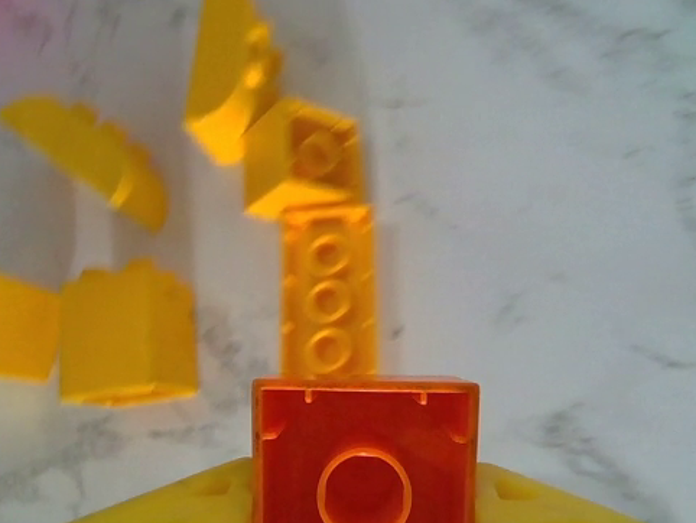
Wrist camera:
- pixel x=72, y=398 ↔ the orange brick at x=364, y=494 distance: 12.9 cm.
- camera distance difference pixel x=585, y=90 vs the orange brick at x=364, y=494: 12.7 cm.
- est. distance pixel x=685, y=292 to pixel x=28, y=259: 23.9 cm.
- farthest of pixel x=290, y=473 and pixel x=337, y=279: Pixel x=337, y=279.
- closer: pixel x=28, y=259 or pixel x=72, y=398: Pixel x=72, y=398.
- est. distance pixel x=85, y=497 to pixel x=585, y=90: 22.7 cm.
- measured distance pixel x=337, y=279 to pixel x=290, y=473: 11.4 cm.
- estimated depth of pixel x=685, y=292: 17.8 cm.
